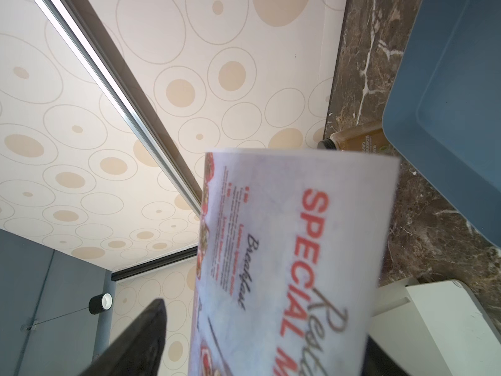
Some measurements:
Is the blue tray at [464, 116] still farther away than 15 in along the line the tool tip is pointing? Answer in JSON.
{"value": false}
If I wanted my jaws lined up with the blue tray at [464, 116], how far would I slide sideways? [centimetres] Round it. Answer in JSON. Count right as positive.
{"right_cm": 22}
